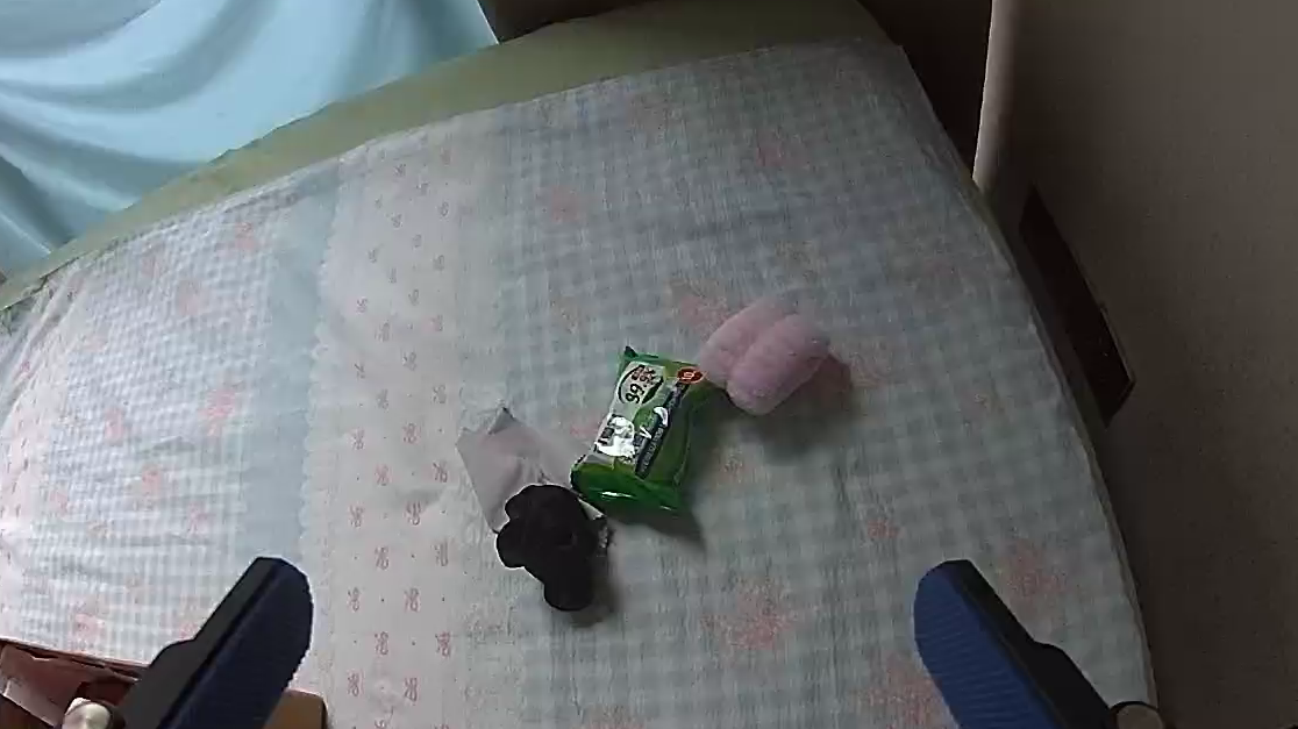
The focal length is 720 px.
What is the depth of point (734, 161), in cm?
53.8
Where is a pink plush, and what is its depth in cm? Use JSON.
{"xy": [733, 340], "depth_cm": 40.7}
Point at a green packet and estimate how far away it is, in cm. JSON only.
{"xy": [636, 461], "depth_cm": 40.3}
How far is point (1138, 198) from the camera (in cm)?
45.6
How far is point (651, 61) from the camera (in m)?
0.626
